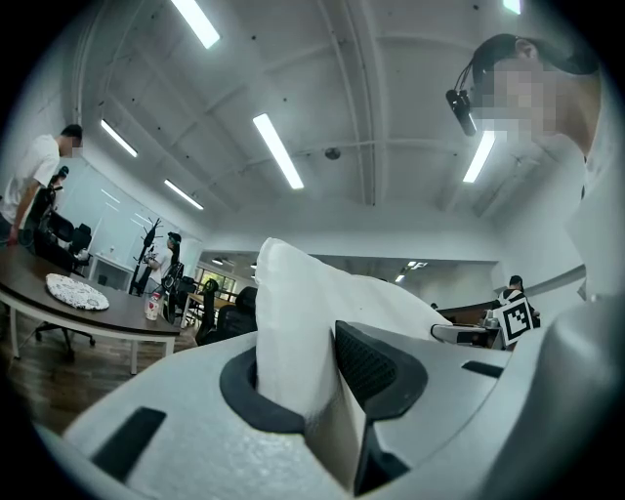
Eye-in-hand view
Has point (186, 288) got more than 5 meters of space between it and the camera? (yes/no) no
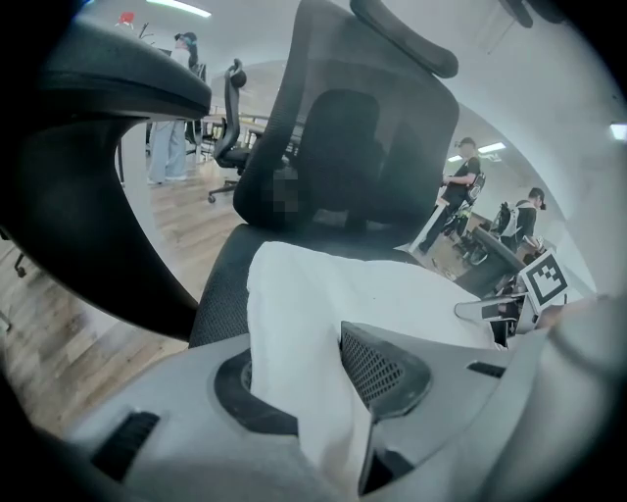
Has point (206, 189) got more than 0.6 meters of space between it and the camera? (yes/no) yes
